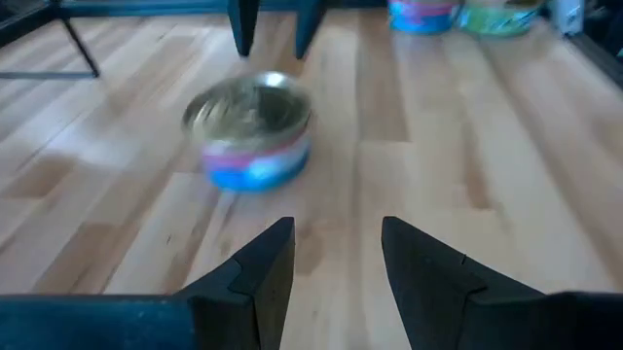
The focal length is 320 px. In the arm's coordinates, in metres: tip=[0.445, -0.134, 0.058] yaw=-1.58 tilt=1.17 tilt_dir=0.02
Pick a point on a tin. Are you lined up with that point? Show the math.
Tin: pixel (251, 131)
Going straight down, the gripper lands at: (342, 314)
Gap right in the image ≈ -0.050 m
Gap up in the image ≈ 0.094 m
Image right, in the arm's axes = (cos(yaw), sin(yaw)) = (cos(-1.58), sin(-1.58)) = (-0.009, -1.000)
Image up, in the arm's axes = (-sin(yaw), cos(yaw)) = (1.000, -0.009)
Move = gap right × image right + gap up × image up = -0.050 × (-0.009, -1.000) + 0.094 × (1.000, -0.009) = (0.094, 0.049) m
Goal = tip + move = (0.445, -0.134) + (0.094, 0.049) = (0.539, -0.085) m
Length of the move = √(0.094² + 0.049²) = 0.106 m
Lined up (within 0.02 m)? 0.106 ≥ 0.02, so no
